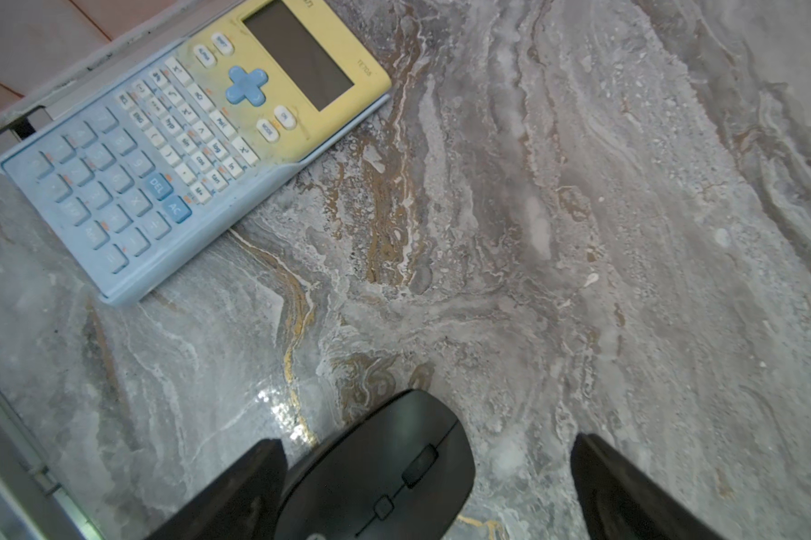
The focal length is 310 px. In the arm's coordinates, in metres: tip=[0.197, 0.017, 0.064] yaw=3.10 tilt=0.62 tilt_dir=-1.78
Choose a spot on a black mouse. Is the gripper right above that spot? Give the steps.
Black mouse: pixel (385, 481)
Going straight down, the gripper lands at: (418, 410)
Error right in the image: about -0.013 m
Error up in the image: about -0.025 m
Image right, in the arm's axes = (cos(yaw), sin(yaw)) = (cos(3.10), sin(3.10)) = (-0.999, 0.042)
Image up, in the arm's axes = (-sin(yaw), cos(yaw)) = (-0.042, -0.999)
Move = error right * image right + error up * image up = -0.013 * (-0.999, 0.042) + (-0.025) * (-0.042, -0.999) = (0.014, 0.024) m
Target = tip + move = (0.197, 0.017) + (0.014, 0.024) = (0.211, 0.041) m
Distance to move = sqrt(0.014^2 + 0.024^2) = 0.028 m
Lined up (within 0.02 m)? 0.028 >= 0.02, so no
